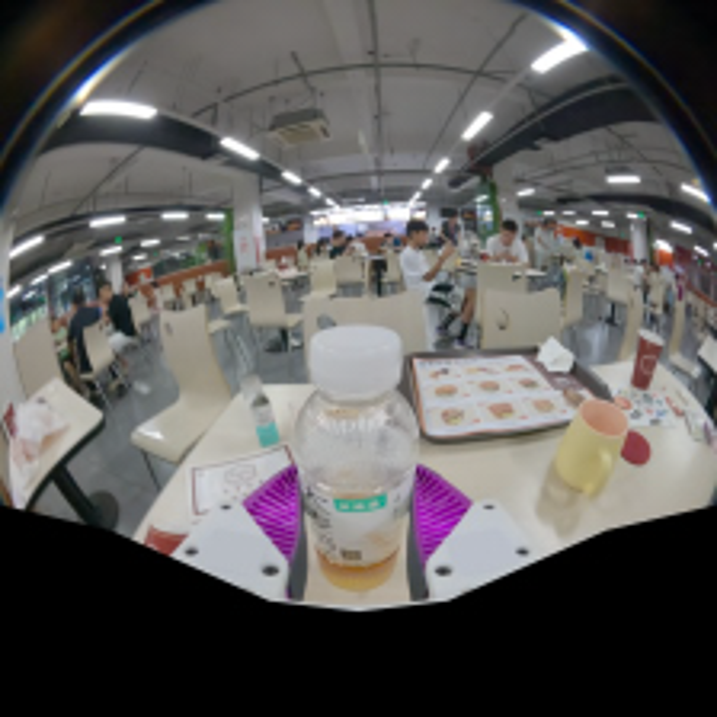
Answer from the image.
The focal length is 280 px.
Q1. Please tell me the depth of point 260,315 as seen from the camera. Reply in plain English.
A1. Roughly 211 centimeters from the viewpoint.

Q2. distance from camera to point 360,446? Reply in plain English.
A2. The camera is 10 centimeters from point 360,446.

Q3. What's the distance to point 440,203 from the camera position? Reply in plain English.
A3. The depth is 702 centimeters.

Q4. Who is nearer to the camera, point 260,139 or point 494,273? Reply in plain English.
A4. Pretty sure it's point 494,273.

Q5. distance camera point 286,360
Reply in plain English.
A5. It's 313 centimeters away.

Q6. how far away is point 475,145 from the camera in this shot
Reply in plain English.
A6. I'd say 474 centimeters.

